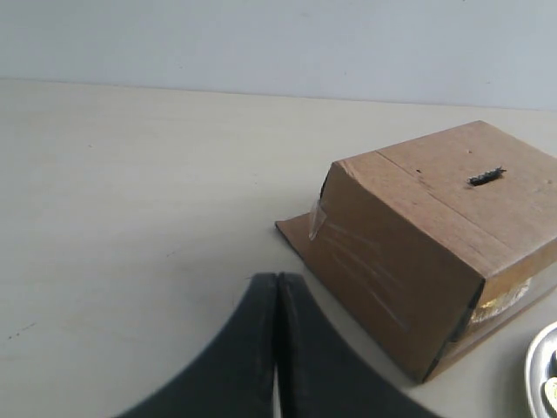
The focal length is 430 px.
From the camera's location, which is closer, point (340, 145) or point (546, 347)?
point (546, 347)

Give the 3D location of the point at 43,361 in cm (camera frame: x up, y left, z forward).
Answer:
(-10.9, 14.9, 27.5)

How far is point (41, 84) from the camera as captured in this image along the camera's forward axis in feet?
1.983

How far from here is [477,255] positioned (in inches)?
9.60

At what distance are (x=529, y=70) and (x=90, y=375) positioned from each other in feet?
2.490

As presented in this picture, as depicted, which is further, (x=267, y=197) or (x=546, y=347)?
(x=267, y=197)

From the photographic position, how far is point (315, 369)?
0.237 ft

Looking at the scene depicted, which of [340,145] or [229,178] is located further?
[340,145]

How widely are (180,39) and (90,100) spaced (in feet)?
0.486

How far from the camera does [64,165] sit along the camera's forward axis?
452mm

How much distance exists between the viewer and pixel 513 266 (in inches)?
9.67

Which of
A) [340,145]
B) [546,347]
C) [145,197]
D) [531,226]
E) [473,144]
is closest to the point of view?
[531,226]

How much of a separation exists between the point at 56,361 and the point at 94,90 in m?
0.435

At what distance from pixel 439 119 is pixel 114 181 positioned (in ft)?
1.605

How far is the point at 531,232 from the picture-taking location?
27.0 centimetres

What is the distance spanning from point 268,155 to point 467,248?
0.305m

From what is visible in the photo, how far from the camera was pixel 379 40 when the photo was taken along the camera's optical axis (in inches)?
25.34

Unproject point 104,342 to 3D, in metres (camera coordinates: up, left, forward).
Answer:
(-0.103, 0.116, 0.291)

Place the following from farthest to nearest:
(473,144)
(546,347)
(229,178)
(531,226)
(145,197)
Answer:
1. (229,178)
2. (145,197)
3. (473,144)
4. (546,347)
5. (531,226)

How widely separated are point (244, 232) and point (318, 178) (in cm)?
13.2

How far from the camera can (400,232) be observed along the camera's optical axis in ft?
0.887

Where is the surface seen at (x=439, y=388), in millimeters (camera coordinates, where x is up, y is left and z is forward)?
(-134, -110, 292)

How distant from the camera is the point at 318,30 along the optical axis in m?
0.623
